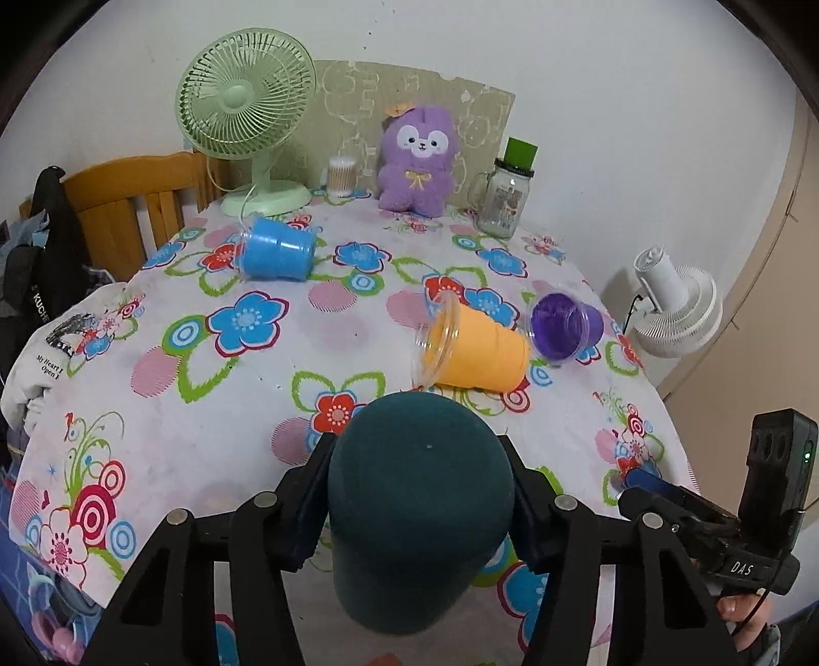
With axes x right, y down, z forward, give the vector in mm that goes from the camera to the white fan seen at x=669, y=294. (626, -151, 563)
